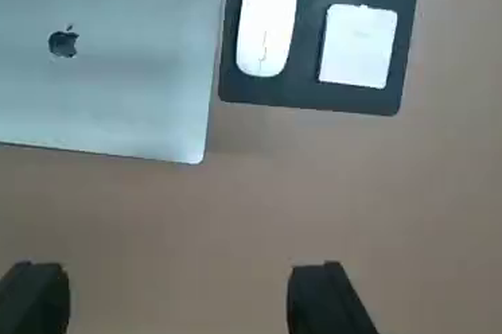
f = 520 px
**Which has the shorter real-world length, the white mouse near (264, 23) or the silver laptop near (59, 59)?
a. the silver laptop
b. the white mouse**
b

**Would a 0.14 metres gap between the fingers be too small for the phone near (357, 46)?
a. No
b. Yes**
a

**With the white mouse near (264, 23) as reference, choose right or left: where is the silver laptop near (59, 59) in the image?
a. right
b. left**
b

**What horizontal direction, left or right, takes the phone near (357, 46) to the white mouse near (264, 23) in this picture?
a. left
b. right**
a

